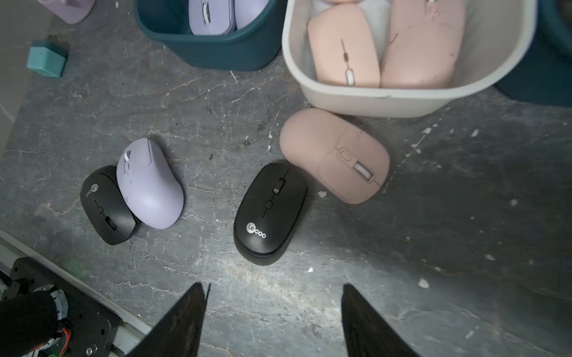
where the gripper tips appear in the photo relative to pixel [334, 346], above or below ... Above.
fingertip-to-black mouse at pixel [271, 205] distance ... 3.8 inches.
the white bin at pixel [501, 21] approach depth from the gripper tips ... 4.4 inches.
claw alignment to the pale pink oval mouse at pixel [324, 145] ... Right 1.7 inches; up 1.3 inches.
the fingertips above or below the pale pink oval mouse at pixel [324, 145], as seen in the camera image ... Below.
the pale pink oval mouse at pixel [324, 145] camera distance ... 7.0 inches.
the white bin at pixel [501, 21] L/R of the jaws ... Right.
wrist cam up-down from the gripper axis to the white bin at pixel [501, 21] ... Up 4.6 inches.
